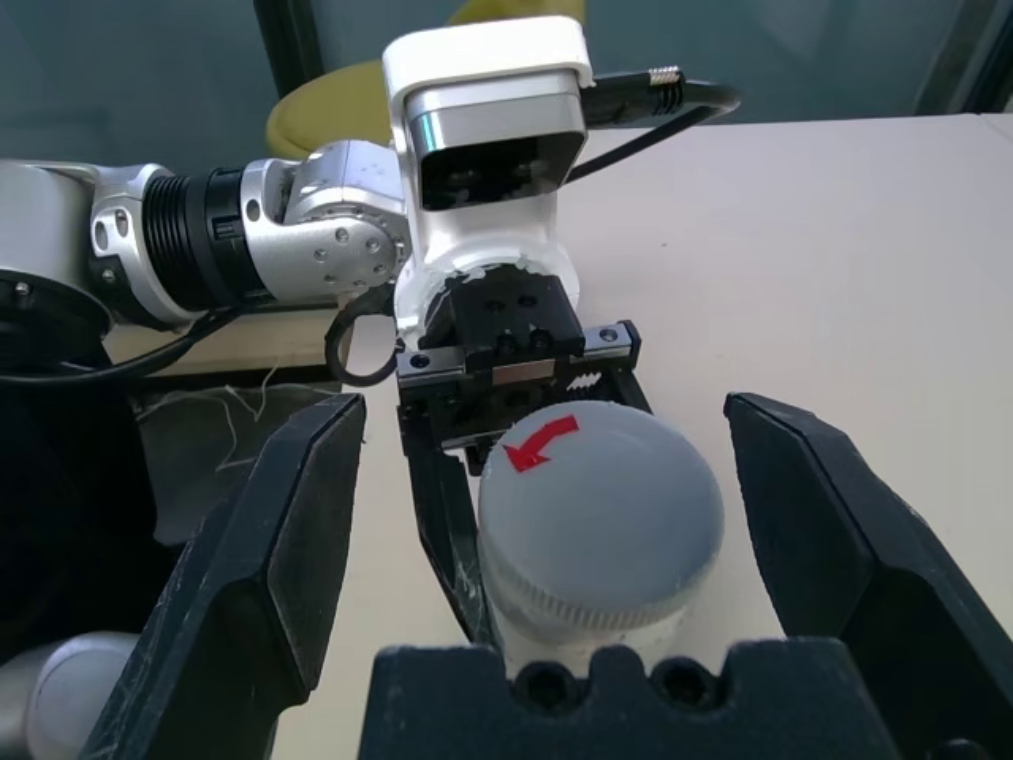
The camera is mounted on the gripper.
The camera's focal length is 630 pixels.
grip width for the grey cap at (603, 518) - 4.8 cm
the grey cap at (603, 518) z-depth - 12.1 cm
